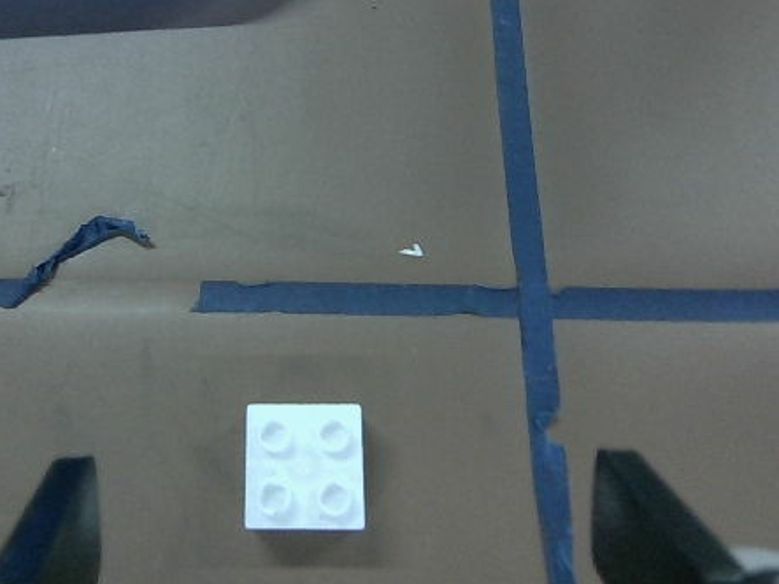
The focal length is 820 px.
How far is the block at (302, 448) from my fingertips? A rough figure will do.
About 0.06 m
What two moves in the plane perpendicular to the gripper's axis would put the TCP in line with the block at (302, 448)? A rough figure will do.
Left by 0.01 m; down by 0.02 m
